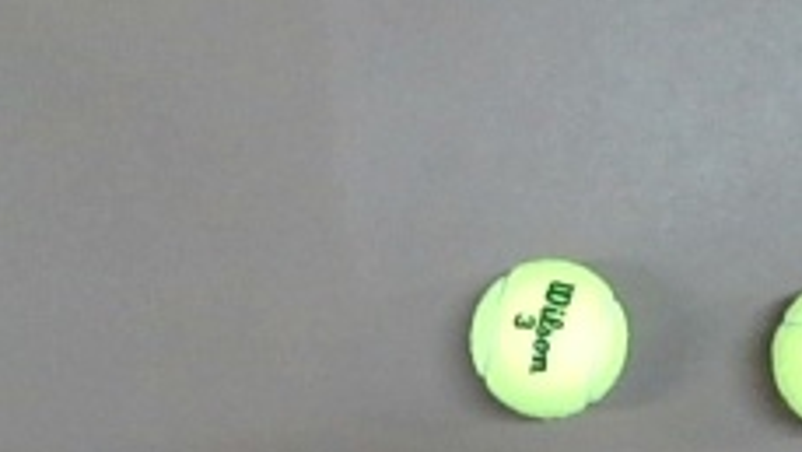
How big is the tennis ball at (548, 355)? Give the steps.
Physical span ~ 6.7 cm
Edge pixels: (548, 261), (548, 418)
Apparent span = 418 - 261 = 157 px
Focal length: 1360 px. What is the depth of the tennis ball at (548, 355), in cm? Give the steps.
Depth = focal length * physical span / apparent span = 1360 * 6.7 / 157 = 58.0 cm
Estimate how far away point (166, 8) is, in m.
0.606
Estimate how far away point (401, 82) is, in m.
0.612
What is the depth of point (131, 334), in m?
0.625
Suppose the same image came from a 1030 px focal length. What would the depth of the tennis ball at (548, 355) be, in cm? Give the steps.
Depth = focal length * physical span / apparent span = 1030 * 6.7 / 157 = 44.0 cm
